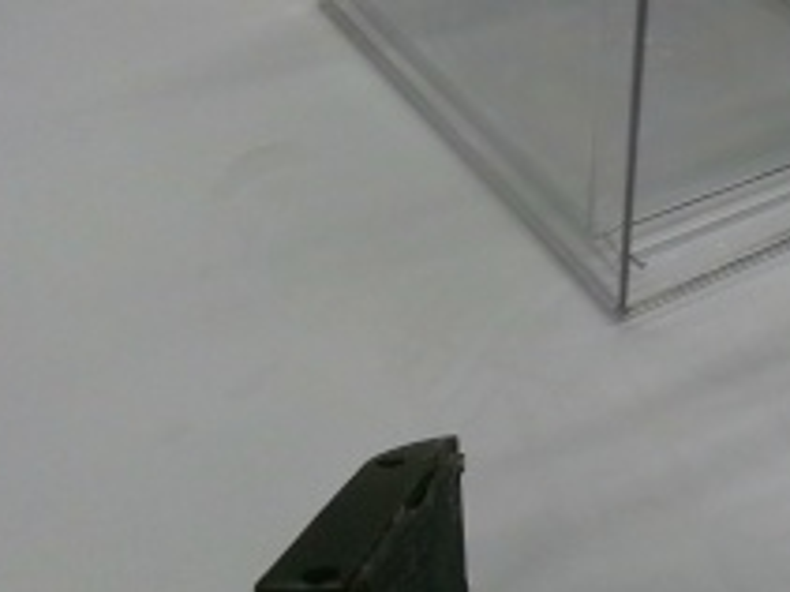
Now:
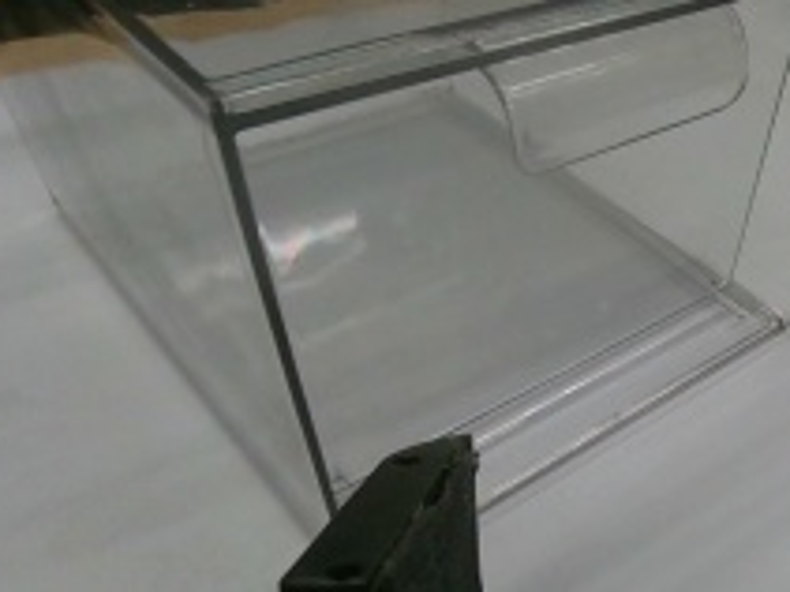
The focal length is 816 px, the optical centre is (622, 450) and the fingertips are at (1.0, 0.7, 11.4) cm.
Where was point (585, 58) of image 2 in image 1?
out of view
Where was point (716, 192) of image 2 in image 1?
out of view
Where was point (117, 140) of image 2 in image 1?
out of view
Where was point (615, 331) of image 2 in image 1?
out of view
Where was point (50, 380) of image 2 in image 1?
[325, 135]
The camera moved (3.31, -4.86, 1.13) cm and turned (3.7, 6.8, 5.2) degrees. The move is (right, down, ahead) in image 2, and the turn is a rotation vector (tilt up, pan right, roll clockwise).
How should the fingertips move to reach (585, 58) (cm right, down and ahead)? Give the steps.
Match in image 1: out of view, so can't triangulate
Estimated depth: about 13.8 cm
Right of the camera = (x - centre x) * depth / focal length = (585 - 622) * 13.8 / 816 = -0.6 cm
Down from the camera = (y - centre y) * depth / focal length = (58 - 450) * 13.8 / 816 = -6.6 cm
From the fingertips = (right, down, depth) - fingertips = (-0.6, -6.6, 13.8) - (1.0, 0.7, 11.4) = (-1.6, -7.3, 2.4) cm
Between the fingers? no
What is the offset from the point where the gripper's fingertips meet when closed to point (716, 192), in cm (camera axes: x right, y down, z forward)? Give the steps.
Match in image 1: out of view, so can't triangulate
Estimated depth: about 22.1 cm
Right of the camera = (x - centre x) * depth / focal length = (716 - 622) * 22.1 / 816 = 2.5 cm
Down from the camera = (y - centre y) * depth / focal length = (192 - 450) * 22.1 / 816 = -7.0 cm
From the fingertips = (right, down, depth) - fingertips = (2.5, -7.0, 22.1) - (1.0, 0.7, 11.4) = (1.5, -7.7, 10.7) cm
Between the fingers? no
